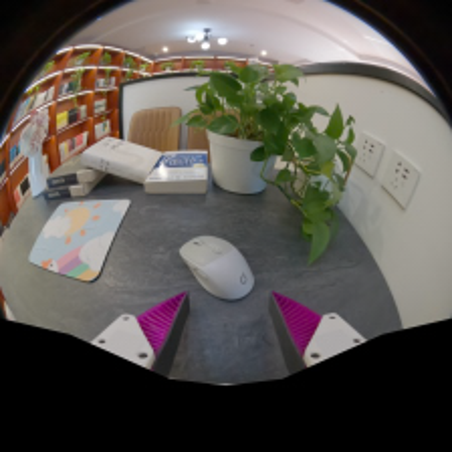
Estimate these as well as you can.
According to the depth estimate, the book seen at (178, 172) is 38.0 centimetres from the camera.
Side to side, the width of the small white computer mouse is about 6.1 centimetres.
